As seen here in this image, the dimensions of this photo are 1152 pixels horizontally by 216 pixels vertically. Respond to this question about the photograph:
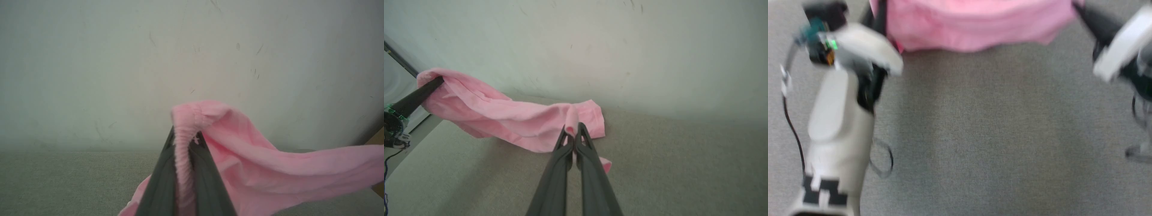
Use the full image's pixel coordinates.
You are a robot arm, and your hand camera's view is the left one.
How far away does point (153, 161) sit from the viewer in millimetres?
322

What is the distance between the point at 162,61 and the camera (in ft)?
1.127

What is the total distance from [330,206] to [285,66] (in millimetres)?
353

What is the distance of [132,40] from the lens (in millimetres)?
310

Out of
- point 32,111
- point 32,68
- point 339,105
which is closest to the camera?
point 32,68

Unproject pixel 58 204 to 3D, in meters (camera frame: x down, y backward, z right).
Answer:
(0.147, -0.204, -0.191)

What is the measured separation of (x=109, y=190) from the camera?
0.242m

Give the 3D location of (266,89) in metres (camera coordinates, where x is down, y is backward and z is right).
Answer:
(-0.041, -0.439, 0.224)

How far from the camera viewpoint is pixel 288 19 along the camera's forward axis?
34.3 cm

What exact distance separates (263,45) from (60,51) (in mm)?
452

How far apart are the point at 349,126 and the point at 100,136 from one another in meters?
1.001

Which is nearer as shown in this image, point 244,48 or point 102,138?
point 244,48

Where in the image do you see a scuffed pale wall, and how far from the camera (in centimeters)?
[120, 60], 32.5 centimeters

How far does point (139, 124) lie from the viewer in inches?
16.62

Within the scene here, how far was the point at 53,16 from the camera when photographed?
26.3 cm

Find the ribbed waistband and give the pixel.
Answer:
[182, 162]

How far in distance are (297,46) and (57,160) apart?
603 mm

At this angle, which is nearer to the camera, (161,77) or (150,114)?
(161,77)

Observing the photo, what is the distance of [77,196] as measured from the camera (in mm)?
220
